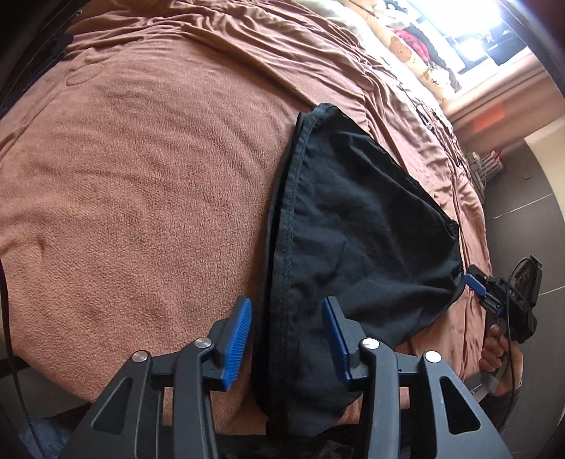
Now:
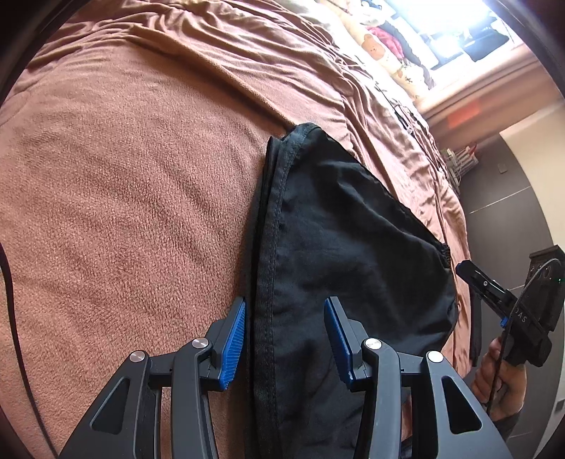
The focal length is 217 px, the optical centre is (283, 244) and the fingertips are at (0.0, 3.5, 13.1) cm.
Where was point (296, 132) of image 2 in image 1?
[318, 107]
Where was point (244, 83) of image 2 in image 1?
[280, 75]
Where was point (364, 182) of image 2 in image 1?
[374, 151]
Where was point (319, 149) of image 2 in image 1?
[335, 121]
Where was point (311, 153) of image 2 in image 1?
[329, 123]
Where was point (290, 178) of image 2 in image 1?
[313, 139]
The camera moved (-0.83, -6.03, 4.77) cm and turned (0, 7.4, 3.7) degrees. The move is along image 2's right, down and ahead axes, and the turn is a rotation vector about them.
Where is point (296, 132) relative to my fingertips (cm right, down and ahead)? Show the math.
Match in image 1: (318, 107)
Lens distortion: too large to triangulate
Depth ≈ 17.4 cm
Right of the camera ≈ 1.1 cm
Down from the camera ≈ -9.9 cm
Offset = (right, down, depth) - fingertips = (1.1, -9.9, 17.4) - (0.0, 3.5, 13.1) = (1.1, -13.4, 4.3) cm
Would the fingertips close on that exact spot? no
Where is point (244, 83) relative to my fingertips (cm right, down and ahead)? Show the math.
Match in image 1: (280, 75)
Lens distortion: too large to triangulate
Depth ≈ 16.8 cm
Right of the camera ≈ -3.8 cm
Down from the camera ≈ -15.8 cm
Offset = (right, down, depth) - fingertips = (-3.8, -15.8, 16.8) - (0.0, 3.5, 13.1) = (-3.8, -19.3, 3.7) cm
Would the fingertips close on that exact spot? no
